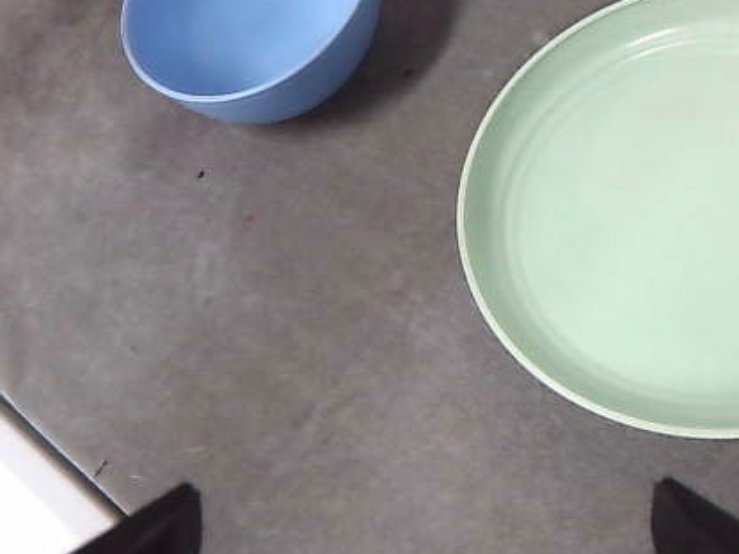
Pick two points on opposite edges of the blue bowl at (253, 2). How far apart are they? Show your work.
Actual span ≈ 13.2 cm
Edge pixels: (123, 7), (377, 7)
Span in the image = 377 - 123 = 254 px
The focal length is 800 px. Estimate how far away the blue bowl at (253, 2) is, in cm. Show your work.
Distance from the camera = focal length × actual span / span in the image = 800 × 13.2 / 254 = 41.6 cm
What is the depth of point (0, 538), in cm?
38.2
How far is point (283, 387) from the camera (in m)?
0.37
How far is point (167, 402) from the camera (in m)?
0.38
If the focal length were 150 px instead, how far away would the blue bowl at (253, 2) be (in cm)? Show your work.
Distance from the camera = focal length × actual span / span in the image = 150 × 13.2 / 254 = 7.8 cm
